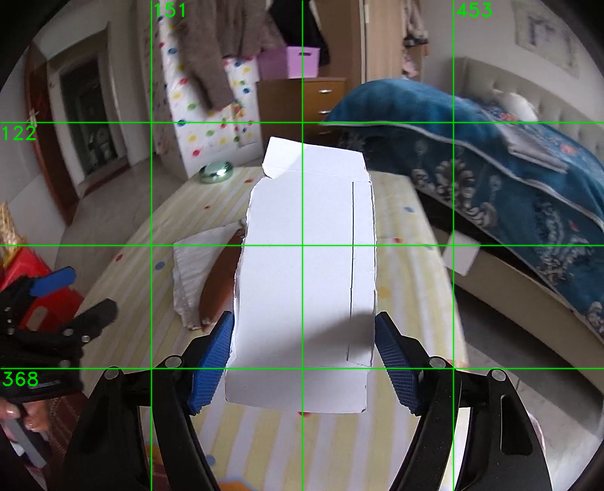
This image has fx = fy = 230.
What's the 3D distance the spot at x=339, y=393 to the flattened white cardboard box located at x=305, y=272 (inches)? 2.4 in
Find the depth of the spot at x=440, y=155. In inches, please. 15.3 in
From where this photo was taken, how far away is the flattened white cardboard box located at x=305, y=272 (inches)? 4.5 in
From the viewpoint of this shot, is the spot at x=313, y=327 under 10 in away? yes
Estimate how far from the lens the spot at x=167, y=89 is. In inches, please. 34.5 in
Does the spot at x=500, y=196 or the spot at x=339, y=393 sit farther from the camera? the spot at x=500, y=196
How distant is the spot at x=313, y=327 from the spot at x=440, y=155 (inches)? 18.3 in
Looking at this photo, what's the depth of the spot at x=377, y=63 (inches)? 43.3 in
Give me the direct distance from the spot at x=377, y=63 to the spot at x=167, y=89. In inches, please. 51.9 in
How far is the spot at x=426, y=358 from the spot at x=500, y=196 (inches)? 17.8 in
